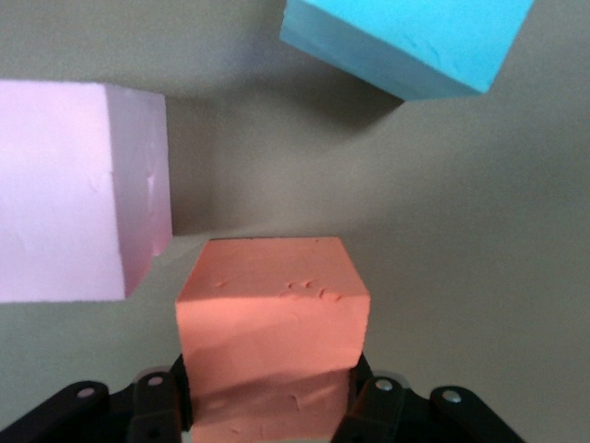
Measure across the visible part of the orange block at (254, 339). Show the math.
True span ≈ 6.0 cm
Opposite edges: (181, 342), (363, 337)
Apparent span = √((363 − 181)² + (342 − 337)²) = 182 px
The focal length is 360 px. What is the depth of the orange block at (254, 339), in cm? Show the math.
Depth = focal length × true span / apparent span = 360 × 6.0 / 182 = 11.9 cm
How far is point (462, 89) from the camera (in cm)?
10.6
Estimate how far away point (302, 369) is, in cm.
12.4
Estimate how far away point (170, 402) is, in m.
0.101
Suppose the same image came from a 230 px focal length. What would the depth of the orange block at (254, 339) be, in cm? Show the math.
Depth = focal length × true span / apparent span = 230 × 6.0 / 182 = 7.6 cm
